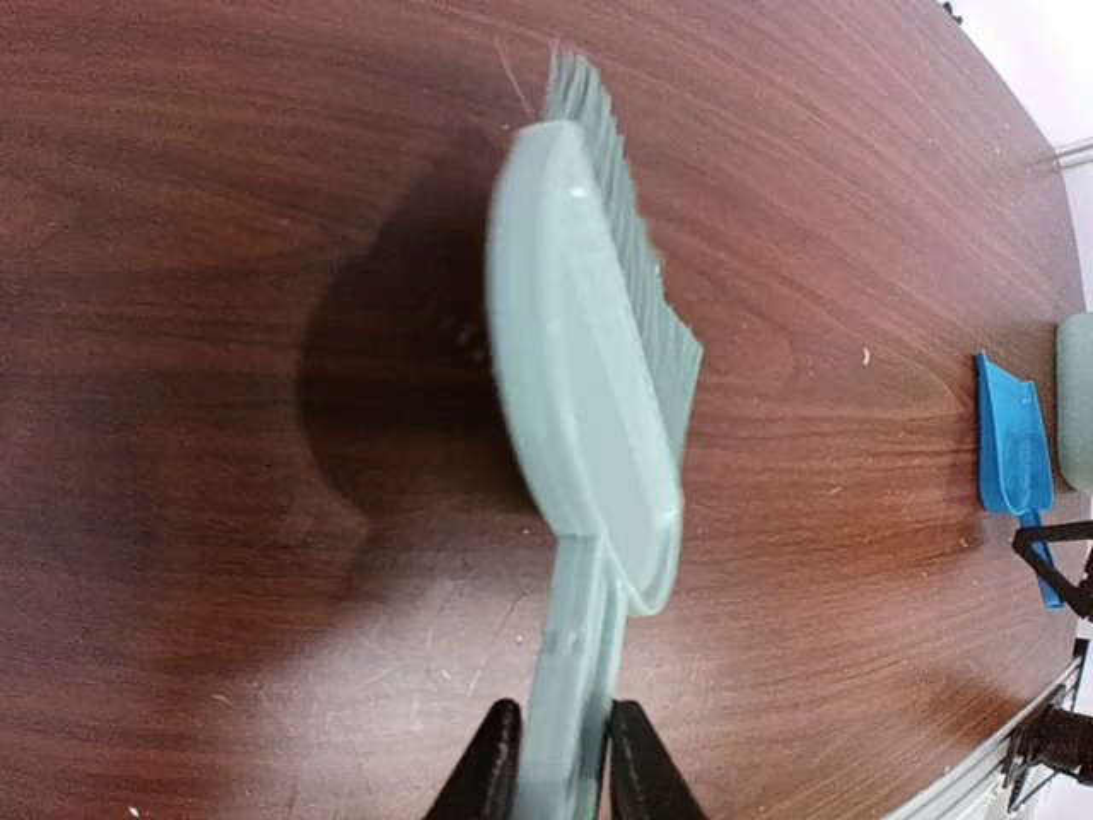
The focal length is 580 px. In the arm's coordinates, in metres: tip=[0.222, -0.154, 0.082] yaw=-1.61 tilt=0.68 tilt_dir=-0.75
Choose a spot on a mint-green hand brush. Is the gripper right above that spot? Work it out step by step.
Mint-green hand brush: pixel (598, 359)
Going straight down, the gripper lands at: (567, 724)
Error right in the picture ≈ 0.008 m
Error up in the picture ≈ 0.066 m
Picture right, in the arm's axes = (cos(yaw), sin(yaw)) = (cos(-1.61), sin(-1.61)) = (-0.039, -0.999)
Picture up, in the arm's axes = (-sin(yaw), cos(yaw)) = (0.999, -0.039)
Move = error right × picture right + error up × picture up = 0.008 × (-0.039, -0.999) + 0.066 × (0.999, -0.039) = (0.066, -0.011) m
Goal = tip + move = (0.222, -0.154) + (0.066, -0.011) = (0.288, -0.165) m
Distance to move = √(0.066² + (-0.011)²) = 0.067 m
Lined up (within 0.02 m)? 0.067 ≥ 0.02, so no
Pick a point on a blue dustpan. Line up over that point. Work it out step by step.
Blue dustpan: pixel (1015, 462)
Going straight down, the gripper lands at: (567, 724)
Error right in the picture ≈ 0.404 m
Error up in the picture ≈ 0.045 m
Picture right, in the arm's axes = (cos(yaw), sin(yaw)) = (cos(-1.61), sin(-1.61)) = (-0.039, -0.999)
Picture up, in the arm's axes = (-sin(yaw), cos(yaw)) = (0.999, -0.039)
Move = error right × picture right + error up × picture up = 0.404 × (-0.039, -0.999) + 0.045 × (0.999, -0.039) = (0.029, -0.405) m
Goal = tip + move = (0.222, -0.154) + (0.029, -0.405) = (0.251, -0.559) m
Distance to move = √(0.029² + (-0.405)²) = 0.406 m
Already lined up (within 0.02 m)? 0.406 ≥ 0.02, so no
